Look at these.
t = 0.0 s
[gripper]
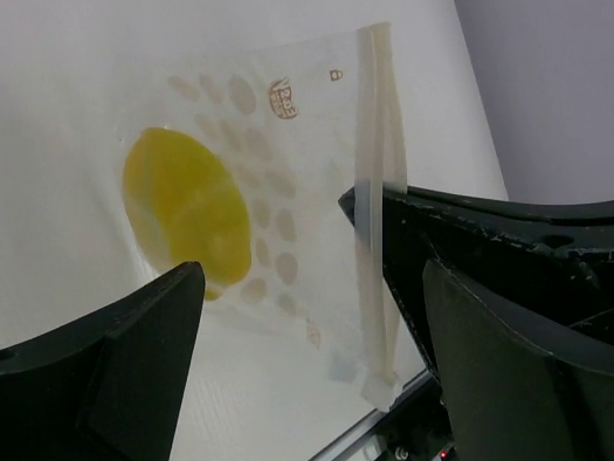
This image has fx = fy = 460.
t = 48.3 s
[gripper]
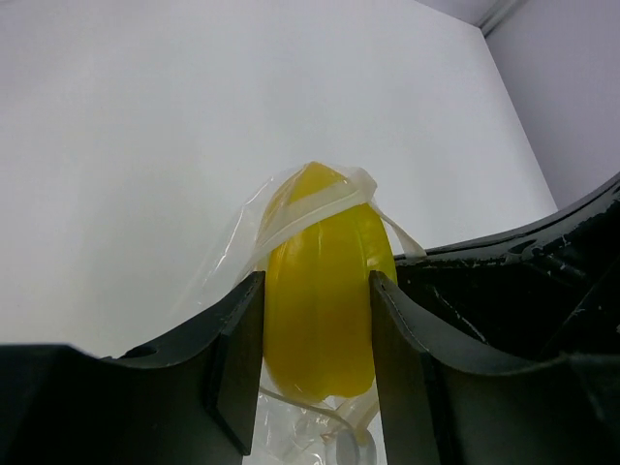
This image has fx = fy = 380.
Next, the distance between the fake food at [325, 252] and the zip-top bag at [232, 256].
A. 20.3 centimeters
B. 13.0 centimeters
A

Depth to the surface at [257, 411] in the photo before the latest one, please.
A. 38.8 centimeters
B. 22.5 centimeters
A

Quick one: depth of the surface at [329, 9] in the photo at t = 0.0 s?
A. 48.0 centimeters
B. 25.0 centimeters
A

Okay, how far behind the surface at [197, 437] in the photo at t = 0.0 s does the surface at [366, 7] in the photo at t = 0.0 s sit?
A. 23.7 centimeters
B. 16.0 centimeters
B

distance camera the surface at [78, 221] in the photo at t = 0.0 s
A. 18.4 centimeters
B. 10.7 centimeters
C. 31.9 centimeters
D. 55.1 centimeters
C

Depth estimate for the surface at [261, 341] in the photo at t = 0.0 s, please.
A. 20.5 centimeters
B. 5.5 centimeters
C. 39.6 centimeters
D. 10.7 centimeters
C

